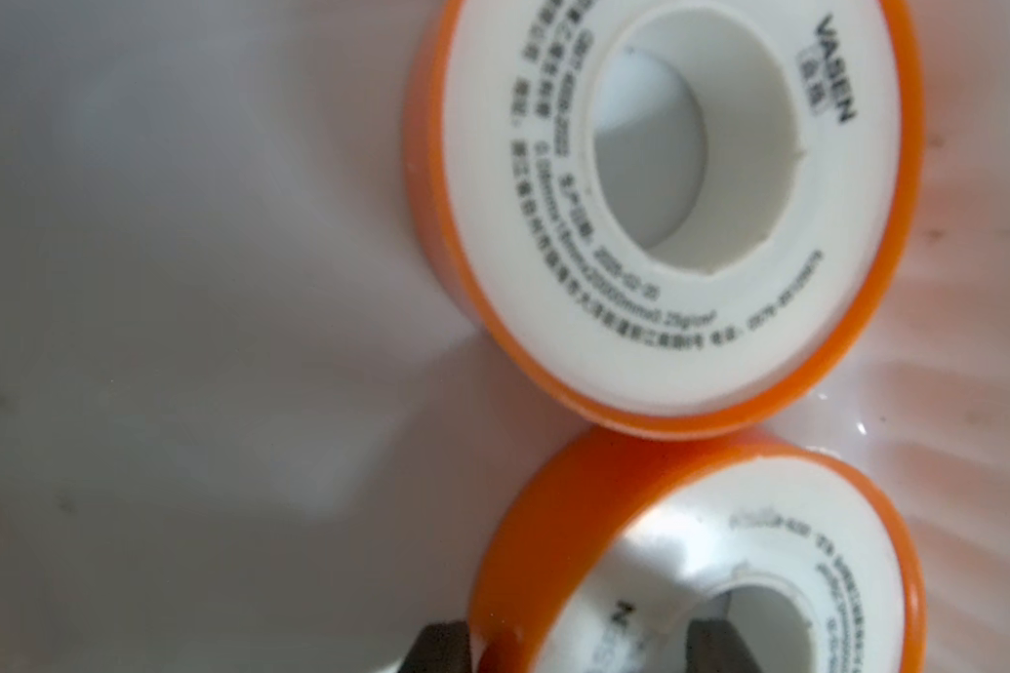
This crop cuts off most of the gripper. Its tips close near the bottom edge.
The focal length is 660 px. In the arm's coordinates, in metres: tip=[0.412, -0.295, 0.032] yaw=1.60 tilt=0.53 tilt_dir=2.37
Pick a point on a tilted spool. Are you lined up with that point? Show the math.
Tilted spool: at (853, 608)
Spot straight below the gripper: (575, 652)
Error right in the image ~ 0.040 m
Error up in the image ~ 0.003 m
Image right, in the arm's axes = (cos(yaw), sin(yaw)) = (cos(1.60), sin(1.60)) = (-0.029, 1.000)
Image up, in the arm's axes = (-sin(yaw), cos(yaw)) = (-1.000, -0.029)
Move = error right * image right + error up * image up = 0.040 * (-0.029, 1.000) + 0.003 * (-1.000, -0.029) = (-0.004, 0.040) m
Target = tip + move = (0.412, -0.295) + (-0.004, 0.040) = (0.408, -0.255) m
Length of the move = sqrt((-0.004)**2 + 0.040**2) = 0.040 m
Lined up (within 0.02 m)? 0.040 >= 0.02, so no
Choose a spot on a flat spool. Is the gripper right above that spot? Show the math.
Flat spool: at (659, 351)
Spot straight below the gripper: (575, 652)
Error right in the image ~ 0.006 m
Error up in the image ~ 0.043 m
Image right, in the arm's axes = (cos(yaw), sin(yaw)) = (cos(1.60), sin(1.60)) = (-0.029, 1.000)
Image up, in the arm's axes = (-sin(yaw), cos(yaw)) = (-1.000, -0.029)
Move = error right * image right + error up * image up = 0.006 * (-0.029, 1.000) + 0.043 * (-1.000, -0.029) = (-0.043, 0.005) m
Target = tip + move = (0.412, -0.295) + (-0.043, 0.005) = (0.369, -0.290) m
Length of the move = sqrt((-0.043)**2 + 0.005**2) = 0.043 m
Lined up (within 0.02 m)? 0.043 >= 0.02, so no
